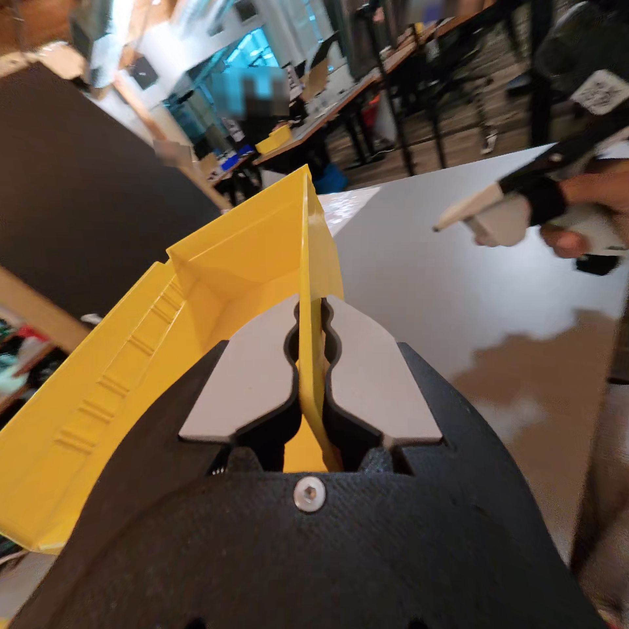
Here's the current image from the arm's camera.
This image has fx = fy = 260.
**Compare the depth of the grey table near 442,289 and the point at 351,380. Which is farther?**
The grey table near 442,289.

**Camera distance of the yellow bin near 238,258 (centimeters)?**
About 33.3 centimeters.

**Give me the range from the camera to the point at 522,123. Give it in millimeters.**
About 1988 millimeters.

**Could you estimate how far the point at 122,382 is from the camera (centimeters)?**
About 22.8 centimeters.

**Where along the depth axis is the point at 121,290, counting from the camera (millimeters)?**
About 402 millimeters.

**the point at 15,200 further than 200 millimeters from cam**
Yes.

